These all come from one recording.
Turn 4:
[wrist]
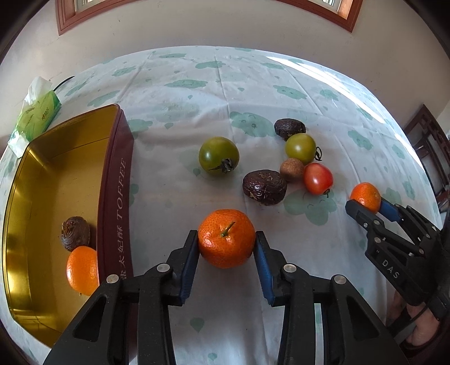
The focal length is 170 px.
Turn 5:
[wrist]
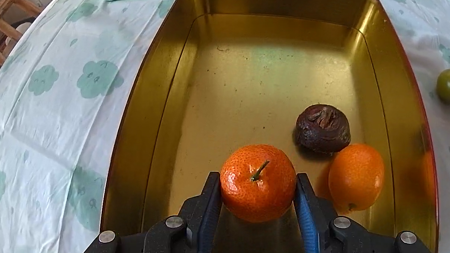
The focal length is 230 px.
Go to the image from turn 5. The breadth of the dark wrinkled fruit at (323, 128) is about 3.7 cm.
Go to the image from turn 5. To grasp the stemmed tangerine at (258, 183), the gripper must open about 3.6 cm.
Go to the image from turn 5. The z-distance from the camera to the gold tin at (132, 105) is 11.7 cm.
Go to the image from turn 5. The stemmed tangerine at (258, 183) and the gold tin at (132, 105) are 8.1 cm apart.
